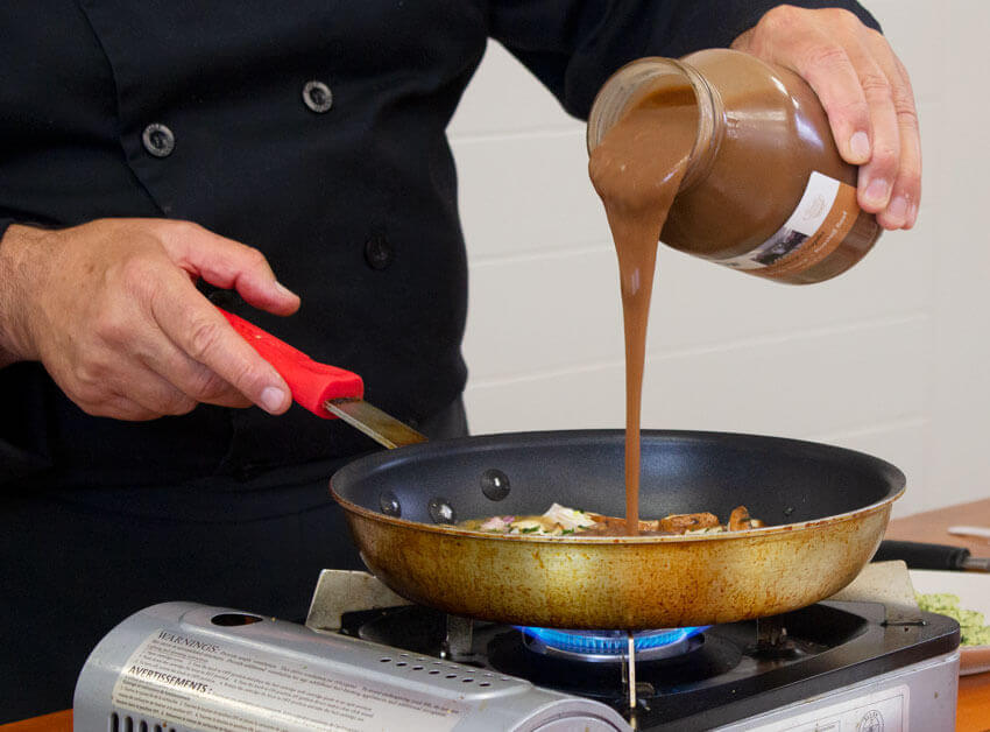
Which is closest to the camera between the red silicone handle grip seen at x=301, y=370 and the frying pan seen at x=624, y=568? The frying pan.
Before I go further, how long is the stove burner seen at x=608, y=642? About 9.1 cm.
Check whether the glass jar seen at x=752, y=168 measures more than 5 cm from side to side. Yes.
